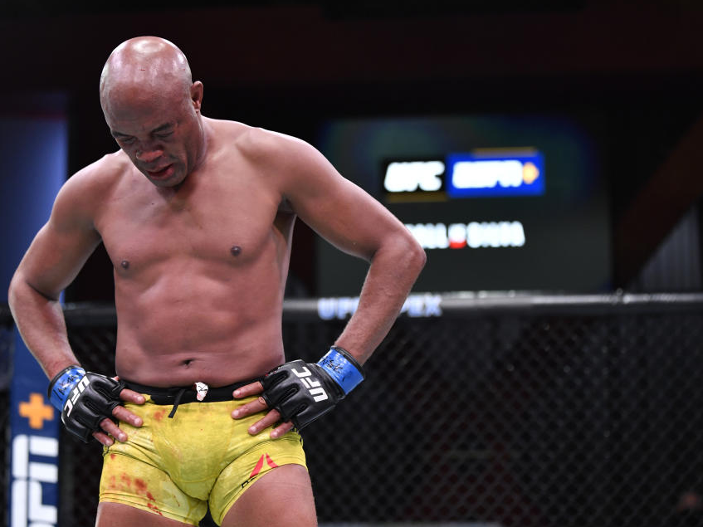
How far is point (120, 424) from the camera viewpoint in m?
1.61

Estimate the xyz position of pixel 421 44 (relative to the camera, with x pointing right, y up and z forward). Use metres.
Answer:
(0.41, 1.30, 4.85)

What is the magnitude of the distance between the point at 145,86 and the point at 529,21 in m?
3.82

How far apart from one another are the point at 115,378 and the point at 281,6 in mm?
3689

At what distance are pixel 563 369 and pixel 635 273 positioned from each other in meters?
2.46

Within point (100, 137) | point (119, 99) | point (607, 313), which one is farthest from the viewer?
point (100, 137)

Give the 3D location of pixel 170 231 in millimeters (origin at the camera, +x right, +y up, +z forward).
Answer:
(-355, 63, 1604)

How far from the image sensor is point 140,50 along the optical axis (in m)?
1.50

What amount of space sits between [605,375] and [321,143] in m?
3.01

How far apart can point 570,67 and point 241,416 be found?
384cm

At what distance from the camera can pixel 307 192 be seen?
5.43ft

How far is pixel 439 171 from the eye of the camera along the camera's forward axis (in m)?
5.76

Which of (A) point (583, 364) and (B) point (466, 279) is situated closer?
(A) point (583, 364)

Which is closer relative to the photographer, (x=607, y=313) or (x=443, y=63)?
(x=607, y=313)

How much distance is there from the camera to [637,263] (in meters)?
5.87

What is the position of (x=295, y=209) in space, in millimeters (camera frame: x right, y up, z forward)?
(-115, 112, 1693)

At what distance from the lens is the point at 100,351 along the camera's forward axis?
3.28 meters

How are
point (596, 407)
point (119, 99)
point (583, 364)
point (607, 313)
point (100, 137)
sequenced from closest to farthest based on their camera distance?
point (119, 99)
point (607, 313)
point (596, 407)
point (583, 364)
point (100, 137)

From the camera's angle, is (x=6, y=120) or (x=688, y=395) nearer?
(x=688, y=395)

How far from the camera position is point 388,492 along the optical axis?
3.68 m

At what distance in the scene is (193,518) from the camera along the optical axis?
161 centimetres

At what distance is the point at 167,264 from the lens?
5.26 ft

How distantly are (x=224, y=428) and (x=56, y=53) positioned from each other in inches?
159
